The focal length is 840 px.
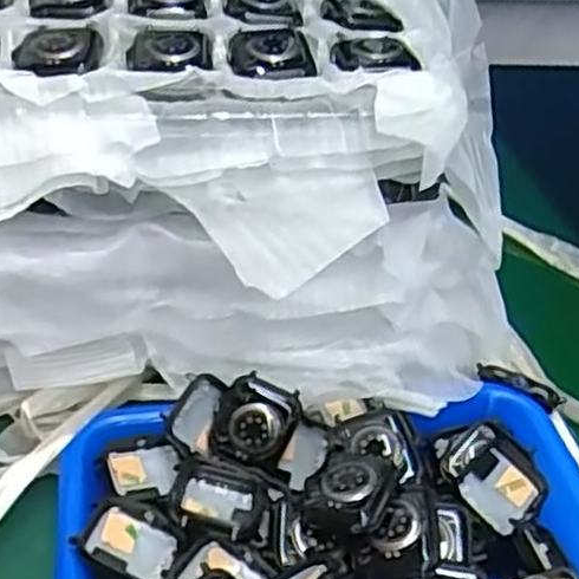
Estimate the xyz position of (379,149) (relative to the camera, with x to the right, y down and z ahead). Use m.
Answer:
(0.040, -0.062, 0.372)

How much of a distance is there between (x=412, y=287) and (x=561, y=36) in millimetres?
1206

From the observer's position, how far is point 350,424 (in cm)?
41.2

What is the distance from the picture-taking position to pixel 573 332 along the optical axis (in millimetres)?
1090

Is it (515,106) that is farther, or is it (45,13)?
(515,106)

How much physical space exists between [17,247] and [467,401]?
23.8 centimetres

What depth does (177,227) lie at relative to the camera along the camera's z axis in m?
0.40

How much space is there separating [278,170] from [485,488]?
180 mm

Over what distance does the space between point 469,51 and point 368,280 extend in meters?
0.17

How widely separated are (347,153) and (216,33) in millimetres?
86

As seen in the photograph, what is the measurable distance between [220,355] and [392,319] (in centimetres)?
9.3

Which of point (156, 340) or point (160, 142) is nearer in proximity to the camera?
point (160, 142)

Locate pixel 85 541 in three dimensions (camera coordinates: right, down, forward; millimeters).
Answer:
(-86, 107, 353)

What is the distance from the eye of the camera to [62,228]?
1.256 feet

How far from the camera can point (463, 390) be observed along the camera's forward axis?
44.3 centimetres

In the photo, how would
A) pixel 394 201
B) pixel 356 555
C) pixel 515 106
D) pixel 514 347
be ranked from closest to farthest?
pixel 356 555
pixel 394 201
pixel 514 347
pixel 515 106

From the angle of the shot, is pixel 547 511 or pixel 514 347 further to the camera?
pixel 514 347

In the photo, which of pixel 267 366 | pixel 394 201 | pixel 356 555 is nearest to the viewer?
pixel 356 555

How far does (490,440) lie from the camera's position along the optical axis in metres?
0.42

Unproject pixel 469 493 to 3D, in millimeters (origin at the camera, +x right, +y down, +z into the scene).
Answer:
(85, 96, 400)

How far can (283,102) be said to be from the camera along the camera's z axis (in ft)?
1.20

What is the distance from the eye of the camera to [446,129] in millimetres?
363

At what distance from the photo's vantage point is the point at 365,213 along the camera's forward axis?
0.38m
